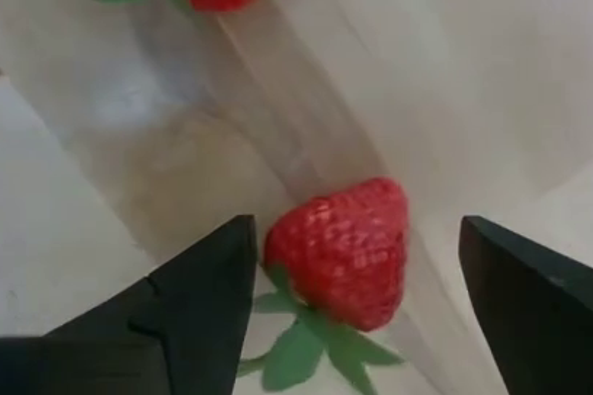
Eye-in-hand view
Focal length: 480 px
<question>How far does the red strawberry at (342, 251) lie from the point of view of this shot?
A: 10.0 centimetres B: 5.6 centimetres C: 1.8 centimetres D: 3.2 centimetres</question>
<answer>A: 10.0 centimetres</answer>
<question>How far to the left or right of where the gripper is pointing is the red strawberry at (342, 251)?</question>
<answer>left 0.7 centimetres</answer>
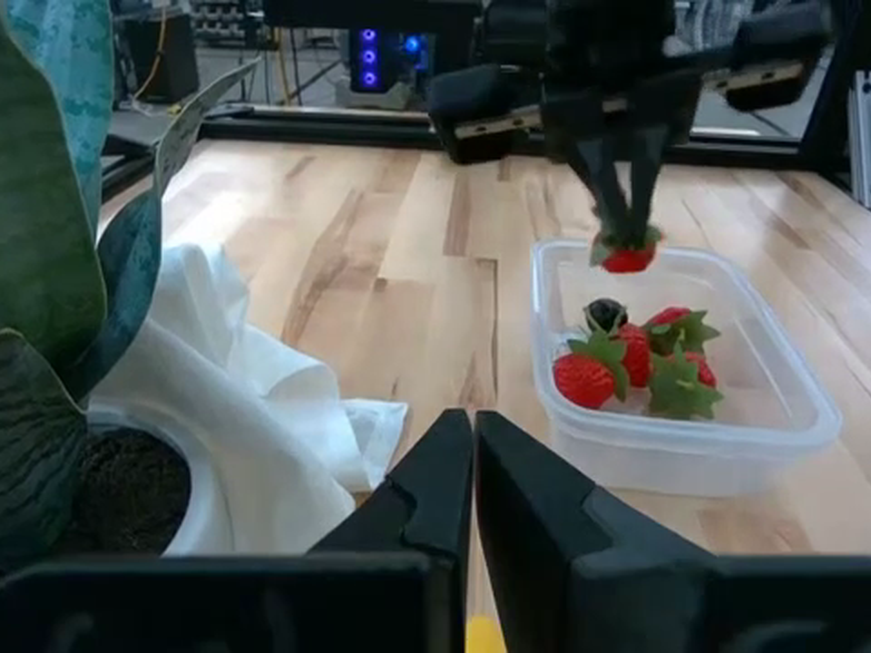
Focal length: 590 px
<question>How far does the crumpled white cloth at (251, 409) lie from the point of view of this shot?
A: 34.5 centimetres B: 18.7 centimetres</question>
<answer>B: 18.7 centimetres</answer>
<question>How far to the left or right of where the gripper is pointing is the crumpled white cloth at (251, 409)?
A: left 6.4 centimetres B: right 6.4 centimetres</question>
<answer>A: left 6.4 centimetres</answer>
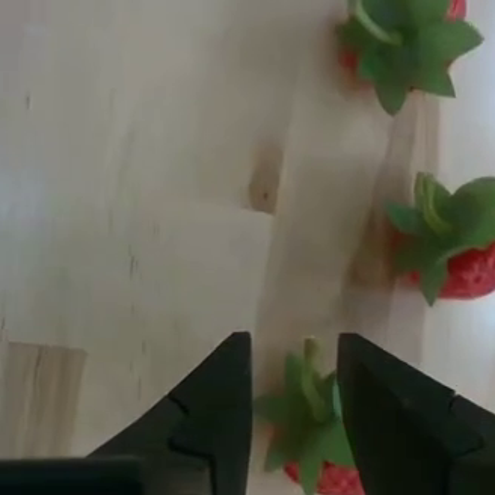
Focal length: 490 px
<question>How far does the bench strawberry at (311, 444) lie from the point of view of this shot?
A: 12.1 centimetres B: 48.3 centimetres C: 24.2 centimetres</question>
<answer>A: 12.1 centimetres</answer>
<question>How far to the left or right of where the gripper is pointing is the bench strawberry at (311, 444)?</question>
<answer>right 0.2 centimetres</answer>
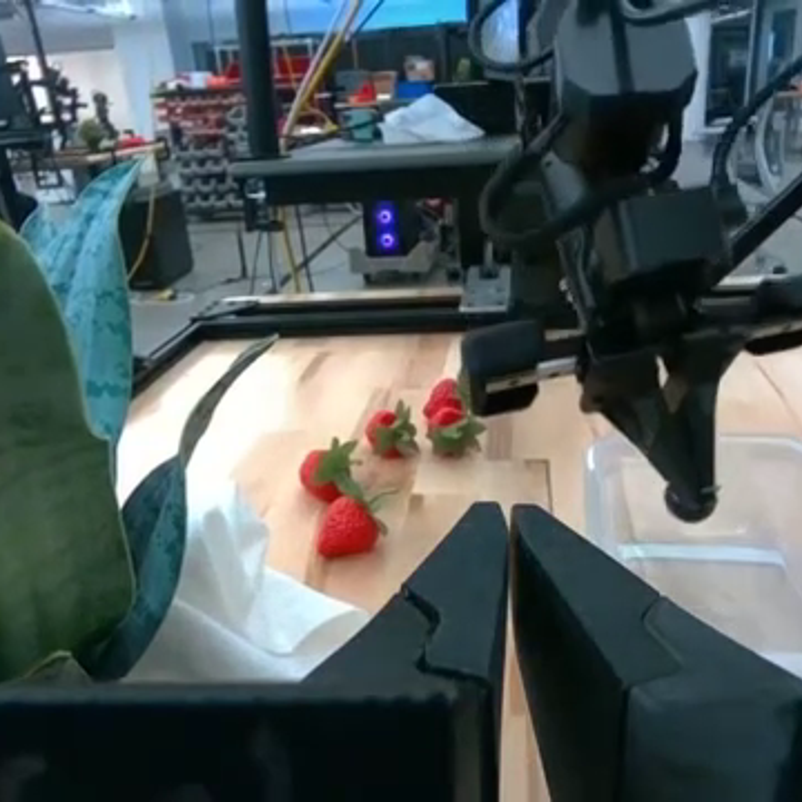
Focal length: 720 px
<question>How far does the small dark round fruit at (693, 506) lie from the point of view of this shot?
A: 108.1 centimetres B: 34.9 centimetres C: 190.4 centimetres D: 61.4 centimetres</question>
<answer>B: 34.9 centimetres</answer>
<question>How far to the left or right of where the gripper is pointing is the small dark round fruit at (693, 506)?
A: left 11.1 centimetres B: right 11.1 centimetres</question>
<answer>B: right 11.1 centimetres</answer>
